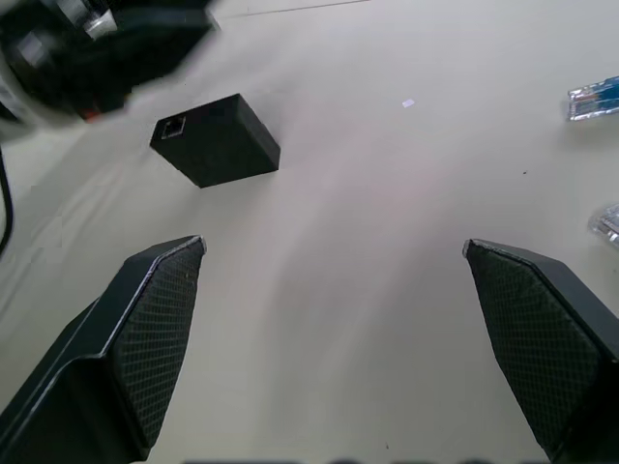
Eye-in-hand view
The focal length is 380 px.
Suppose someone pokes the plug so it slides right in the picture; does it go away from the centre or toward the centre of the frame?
away from the centre
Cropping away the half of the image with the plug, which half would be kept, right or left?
left
